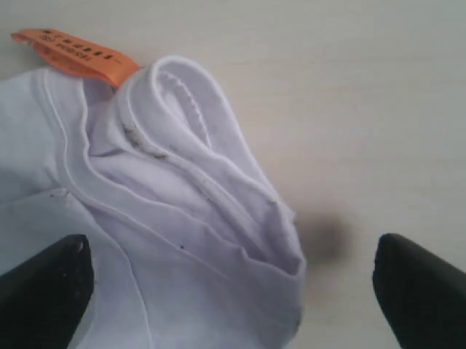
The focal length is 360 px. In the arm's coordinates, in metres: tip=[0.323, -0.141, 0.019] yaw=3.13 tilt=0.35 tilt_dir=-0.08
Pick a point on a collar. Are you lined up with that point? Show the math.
Collar: at (212, 167)
Where the gripper would land: (253, 231)
Offset right in the image: about -0.015 m
Offset up in the image: about 0.026 m
Image right, in the arm's axes = (cos(yaw), sin(yaw)) = (cos(3.13), sin(3.13)) = (-1.000, 0.012)
Image up, in the arm's axes = (-sin(yaw), cos(yaw)) = (-0.012, -1.000)
Move = offset right * image right + offset up * image up = -0.015 * (-1.000, 0.012) + 0.026 * (-0.012, -1.000) = (0.015, -0.026) m
Target = tip + move = (0.323, -0.141) + (0.015, -0.026) = (0.338, -0.167) m
Distance to move = sqrt(0.015^2 + (-0.026)^2) = 0.030 m
Lined up (within 0.02 m)? 0.030 >= 0.02, so no
